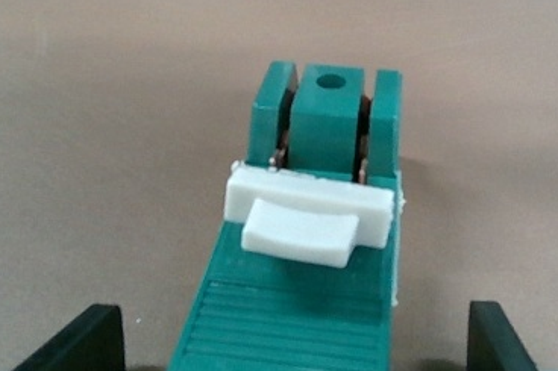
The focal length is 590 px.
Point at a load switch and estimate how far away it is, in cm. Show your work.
Pixel: (310, 288)
Edges: (208, 263), (396, 273)
Apparent span = √((396 − 208)² + (273 − 263)²) = 188 px
Actual span ≈ 4.2 cm
Distance = focal length × actual span ÷ apparent span = 590 × 4.2 ÷ 188 = 13.2 cm
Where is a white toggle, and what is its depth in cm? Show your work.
Pixel: (310, 218)
Edges: (225, 203), (389, 233)
Apparent span = √((389 − 225)² + (233 − 203)²) = 167 px
Actual span ≈ 3.7 cm
Distance = focal length × actual span ÷ apparent span = 590 × 3.7 ÷ 167 = 13.1 cm
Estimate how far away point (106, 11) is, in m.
0.325
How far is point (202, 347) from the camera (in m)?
0.115
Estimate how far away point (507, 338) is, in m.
0.127
